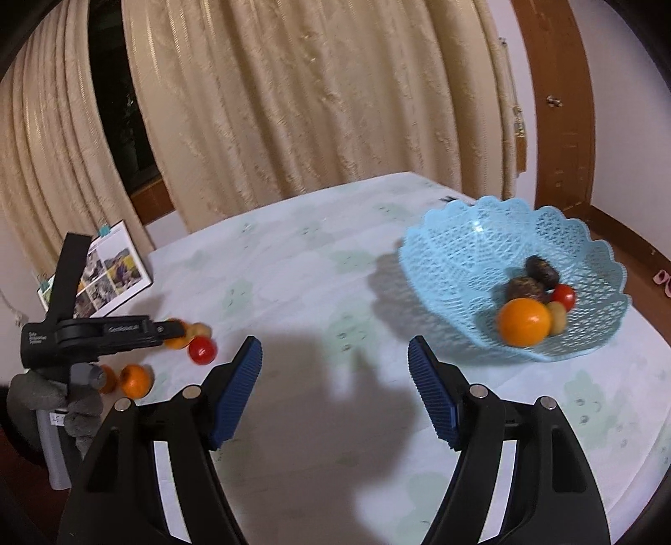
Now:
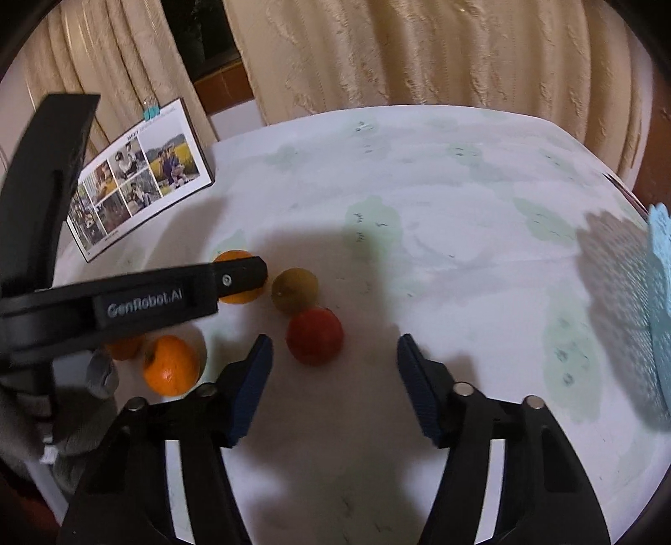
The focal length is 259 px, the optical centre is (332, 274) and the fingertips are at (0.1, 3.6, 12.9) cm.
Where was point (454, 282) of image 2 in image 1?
[274, 313]
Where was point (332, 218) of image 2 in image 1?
[218, 295]
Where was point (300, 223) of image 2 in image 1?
[202, 301]
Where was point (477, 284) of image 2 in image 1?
[287, 311]
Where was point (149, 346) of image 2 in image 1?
[125, 370]
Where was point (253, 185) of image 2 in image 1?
[177, 282]
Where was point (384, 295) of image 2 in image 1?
[238, 329]
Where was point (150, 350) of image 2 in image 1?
[124, 371]
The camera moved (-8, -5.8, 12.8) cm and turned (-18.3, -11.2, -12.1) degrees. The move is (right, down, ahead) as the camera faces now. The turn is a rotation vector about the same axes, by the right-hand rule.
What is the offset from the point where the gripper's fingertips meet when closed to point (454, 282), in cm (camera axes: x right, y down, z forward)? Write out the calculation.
Same point in image 1: (274, 313)
Lens distortion: too large to triangulate
Depth by eye ≈ 14.4 cm
Right of the camera ≈ 7.4 cm
Down from the camera ≈ 0.5 cm
From the fingertips = (right, down, depth) − fingertips = (7.4, 0.5, 14.4) − (0.1, 3.6, 12.9) = (7.3, -3.1, 1.5) cm
Between the fingers? no
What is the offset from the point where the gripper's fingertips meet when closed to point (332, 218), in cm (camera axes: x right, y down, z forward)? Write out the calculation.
Same point in image 1: (218, 295)
Lens distortion: too large to triangulate
Depth by eye ≈ 20.6 cm
Right of the camera = (x − centre x) × depth / focal length = (332 − 332) × 20.6 / 259 = 0.0 cm
Down from the camera = (y − centre y) × depth / focal length = (218 − 274) × 20.6 / 259 = -4.5 cm
From the fingertips = (right, down, depth) − fingertips = (0.0, -4.5, 20.6) − (0.1, 3.6, 12.9) = (-0.1, -8.1, 7.7) cm
Between the fingers? no
